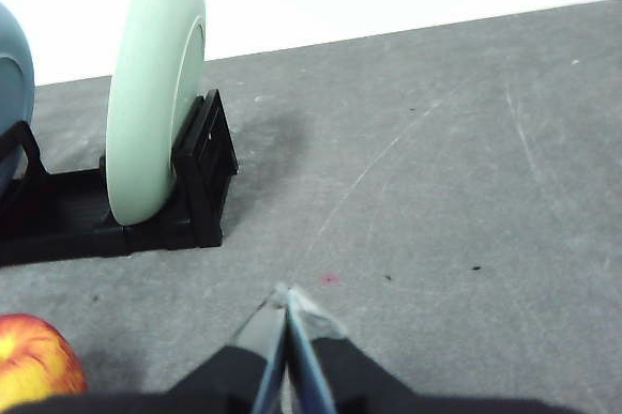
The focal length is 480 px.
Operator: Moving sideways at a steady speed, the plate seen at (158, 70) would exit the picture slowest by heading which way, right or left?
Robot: right
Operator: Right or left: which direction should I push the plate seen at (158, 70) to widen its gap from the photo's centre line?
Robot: left
